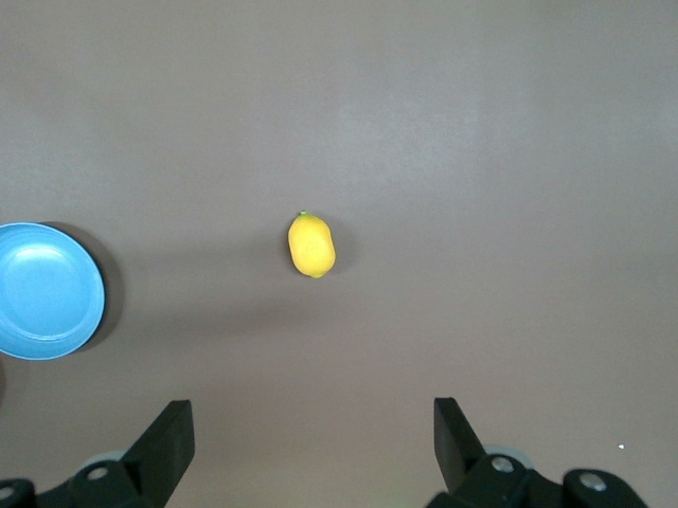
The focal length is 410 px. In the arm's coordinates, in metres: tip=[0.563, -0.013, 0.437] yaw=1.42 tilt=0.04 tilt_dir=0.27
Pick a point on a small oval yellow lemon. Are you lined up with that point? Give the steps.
Small oval yellow lemon: pixel (311, 248)
Spot straight below the gripper: (326, 257)
Offset right in the image ≈ -0.018 m
Offset up in the image ≈ 0.013 m
Image right, in the arm's axes = (cos(yaw), sin(yaw)) = (cos(1.42), sin(1.42)) = (0.150, 0.989)
Image up, in the arm's axes = (-sin(yaw), cos(yaw)) = (-0.989, 0.150)
Move = offset right × image right + offset up × image up = -0.018 × (0.150, 0.989) + 0.013 × (-0.989, 0.150) = (-0.016, -0.016) m
New position = tip + move = (0.563, -0.013) + (-0.016, -0.016) = (0.547, -0.029) m
Distance to move = √((-0.016)² + (-0.016)²) = 0.023 m
Lined up (within 0.02 m)? 0.023 ≥ 0.02, so no
